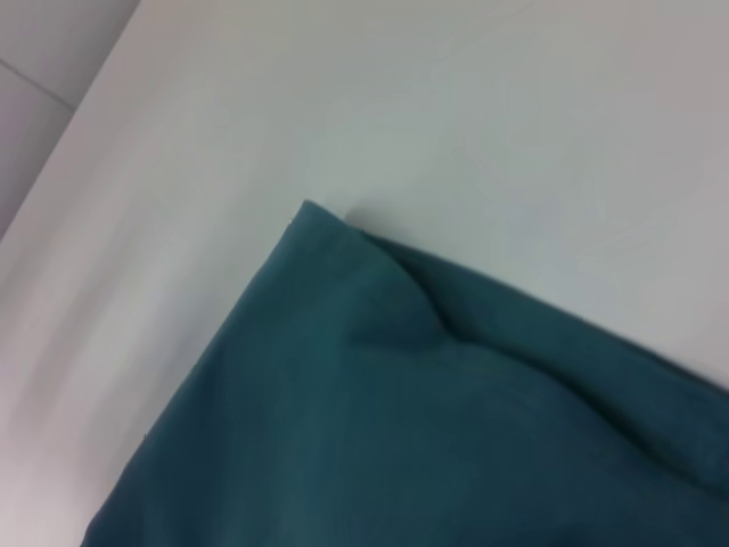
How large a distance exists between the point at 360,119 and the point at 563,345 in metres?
0.198

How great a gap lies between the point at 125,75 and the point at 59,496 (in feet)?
1.407

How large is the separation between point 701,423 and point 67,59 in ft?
2.540

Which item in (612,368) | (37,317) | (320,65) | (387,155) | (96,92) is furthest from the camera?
(96,92)

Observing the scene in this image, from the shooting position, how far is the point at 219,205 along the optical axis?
0.447m

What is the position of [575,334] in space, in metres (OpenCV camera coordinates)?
(0.069, 0.019, 0.235)

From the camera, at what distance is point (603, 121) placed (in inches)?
10.66

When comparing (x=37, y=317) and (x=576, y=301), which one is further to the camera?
(x=37, y=317)

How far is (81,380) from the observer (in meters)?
0.471

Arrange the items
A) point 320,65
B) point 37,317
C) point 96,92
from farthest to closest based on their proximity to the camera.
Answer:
point 96,92 > point 37,317 > point 320,65

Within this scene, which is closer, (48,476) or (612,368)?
(612,368)

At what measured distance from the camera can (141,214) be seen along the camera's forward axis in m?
0.521

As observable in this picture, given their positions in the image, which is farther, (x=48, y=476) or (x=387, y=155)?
(x=48, y=476)

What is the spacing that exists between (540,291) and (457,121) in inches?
4.32

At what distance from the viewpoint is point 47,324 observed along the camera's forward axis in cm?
55.4

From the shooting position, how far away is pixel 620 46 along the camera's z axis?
11.08 inches

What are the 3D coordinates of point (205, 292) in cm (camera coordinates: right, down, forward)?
(-9.9, 0.9, 41.3)

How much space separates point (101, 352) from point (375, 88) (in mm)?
254

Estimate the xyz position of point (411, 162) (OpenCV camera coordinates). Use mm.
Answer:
(20, -57, 337)

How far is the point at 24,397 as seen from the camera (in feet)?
1.716

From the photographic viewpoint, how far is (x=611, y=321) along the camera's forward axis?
0.232 m

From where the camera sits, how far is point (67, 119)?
2.579 feet

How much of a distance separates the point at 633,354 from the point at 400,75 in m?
0.217
